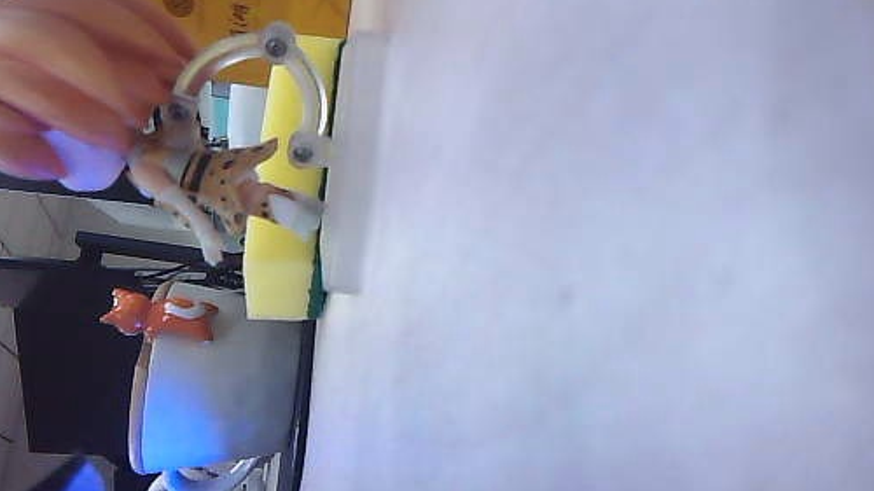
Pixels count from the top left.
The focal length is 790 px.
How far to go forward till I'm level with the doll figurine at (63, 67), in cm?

approx. 9 centimetres

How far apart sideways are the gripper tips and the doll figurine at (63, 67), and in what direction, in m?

0.08 metres left

